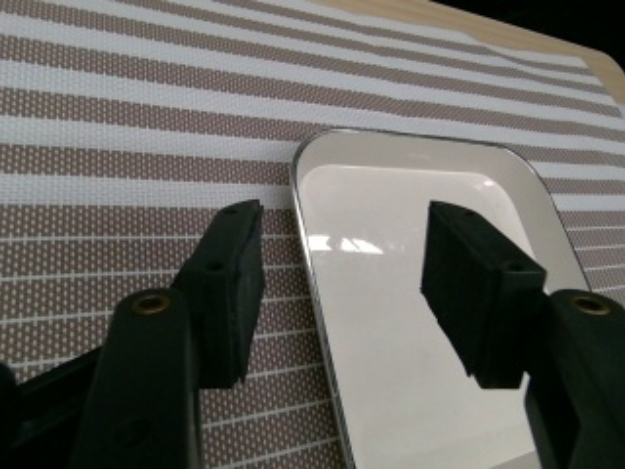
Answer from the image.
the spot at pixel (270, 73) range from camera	200 millimetres
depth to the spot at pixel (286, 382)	146 millimetres
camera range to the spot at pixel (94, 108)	156 millimetres
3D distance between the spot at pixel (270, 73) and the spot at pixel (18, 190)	117 millimetres
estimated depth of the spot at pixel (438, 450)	158 millimetres
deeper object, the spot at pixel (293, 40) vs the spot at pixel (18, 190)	the spot at pixel (293, 40)
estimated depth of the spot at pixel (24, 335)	120 millimetres
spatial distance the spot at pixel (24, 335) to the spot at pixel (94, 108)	83 millimetres
